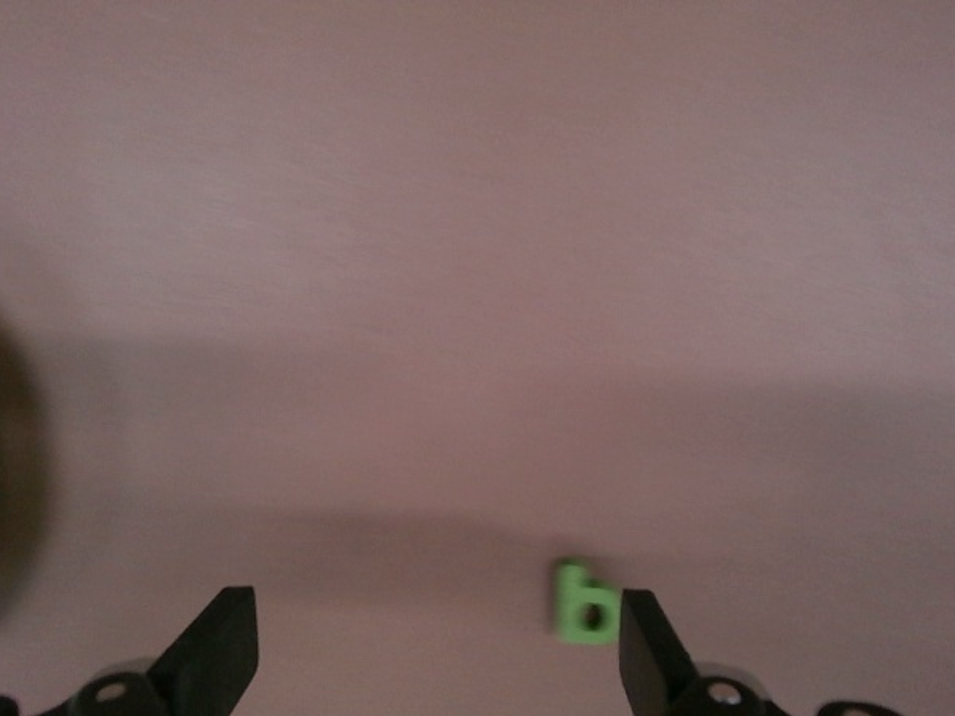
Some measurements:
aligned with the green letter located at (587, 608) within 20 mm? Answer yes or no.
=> no
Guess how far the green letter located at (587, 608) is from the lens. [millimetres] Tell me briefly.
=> 243 mm.
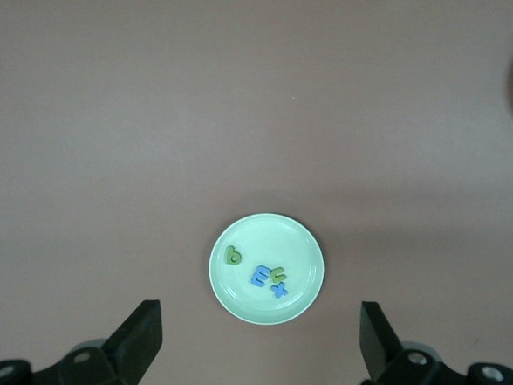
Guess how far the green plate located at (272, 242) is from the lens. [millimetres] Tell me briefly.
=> 607 mm.
